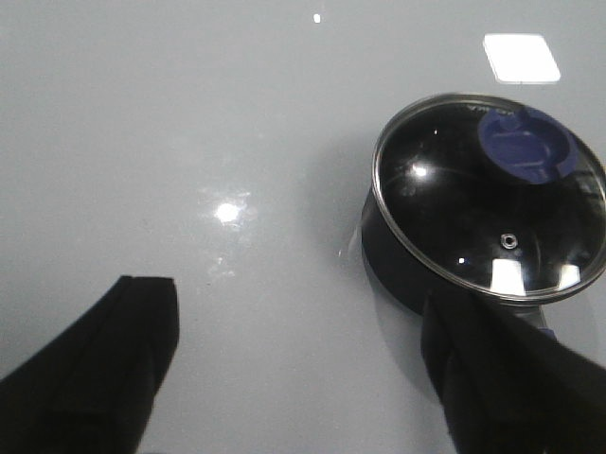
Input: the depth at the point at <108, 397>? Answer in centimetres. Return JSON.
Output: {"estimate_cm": 7.1}
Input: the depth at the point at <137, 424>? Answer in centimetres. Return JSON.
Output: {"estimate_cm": 8.1}
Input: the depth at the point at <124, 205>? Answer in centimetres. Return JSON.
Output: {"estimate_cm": 40.1}
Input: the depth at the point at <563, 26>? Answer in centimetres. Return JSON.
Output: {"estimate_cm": 57.0}
